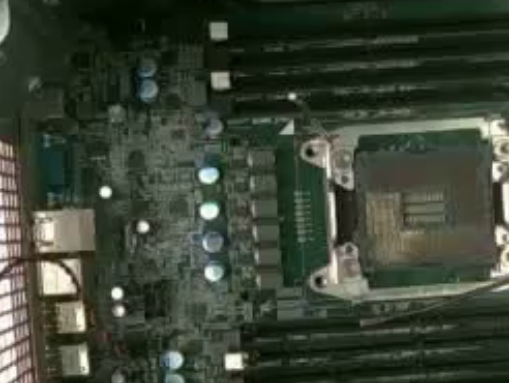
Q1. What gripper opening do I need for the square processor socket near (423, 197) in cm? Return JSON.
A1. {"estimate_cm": 5.7}

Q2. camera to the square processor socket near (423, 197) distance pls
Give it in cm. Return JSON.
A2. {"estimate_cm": 35.1}

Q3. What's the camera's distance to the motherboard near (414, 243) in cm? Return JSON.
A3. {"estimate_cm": 35.2}

